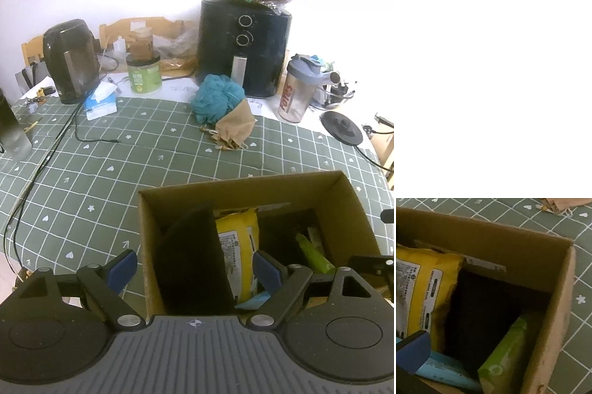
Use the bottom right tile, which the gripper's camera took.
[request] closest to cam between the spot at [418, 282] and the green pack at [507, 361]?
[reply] the green pack at [507, 361]
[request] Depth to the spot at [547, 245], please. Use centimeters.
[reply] about 19.6 cm
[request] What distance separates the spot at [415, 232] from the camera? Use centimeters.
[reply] about 27.1 cm
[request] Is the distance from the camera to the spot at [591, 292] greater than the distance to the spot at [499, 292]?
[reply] yes
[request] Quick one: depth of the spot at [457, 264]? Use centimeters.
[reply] about 26.4 cm
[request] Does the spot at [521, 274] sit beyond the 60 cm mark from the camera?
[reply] no
